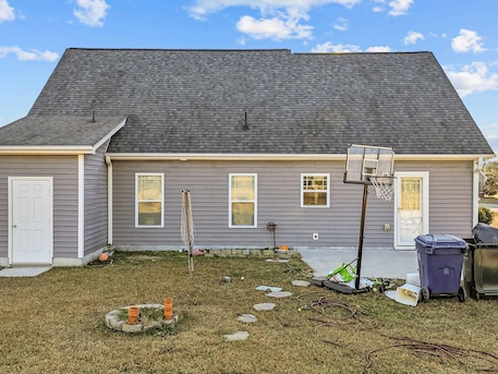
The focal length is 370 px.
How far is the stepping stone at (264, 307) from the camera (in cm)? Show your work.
Edge pixels: (253, 306), (275, 306)
Actual span ≈ 35.2 cm
Span in pixels = 275 - 253 = 22 px
Depth = focal length · actual span / span in pixels = 370 · 35.2 / 22 = 592.0 cm
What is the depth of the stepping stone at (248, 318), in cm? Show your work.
Edge pixels: (236, 318), (257, 318)
Actual span ≈ 29.5 cm
Span in pixels = 257 - 236 = 21 px
Depth = focal length · actual span / span in pixels = 370 · 29.5 / 21 = 519.8 cm
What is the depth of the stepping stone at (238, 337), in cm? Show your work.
Edge pixels: (224, 337), (249, 334)
Actual span ≈ 31.9 cm
Span in pixels = √((249 - 224)² + (337 - 334)²) = 25 px
Depth = focal length · actual span / span in pixels = 370 · 31.9 / 25 = 472.1 cm
